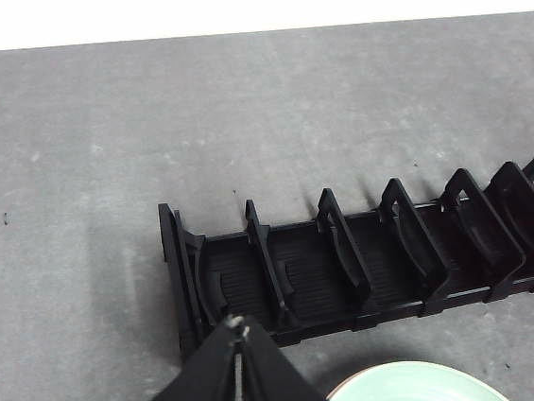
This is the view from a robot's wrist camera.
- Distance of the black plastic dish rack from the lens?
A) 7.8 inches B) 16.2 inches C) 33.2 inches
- B)
